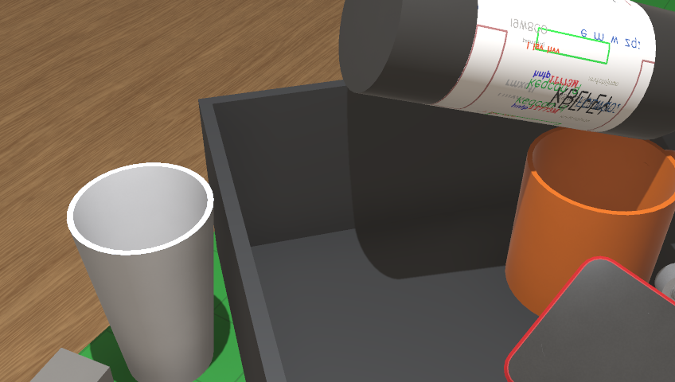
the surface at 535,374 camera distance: 34 centimetres
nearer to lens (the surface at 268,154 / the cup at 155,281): the cup at 155,281
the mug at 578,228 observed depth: 43 centimetres
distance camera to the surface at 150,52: 259 centimetres
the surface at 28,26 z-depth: 274 centimetres
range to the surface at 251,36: 269 centimetres
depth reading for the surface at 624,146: 48 centimetres
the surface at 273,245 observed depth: 53 centimetres
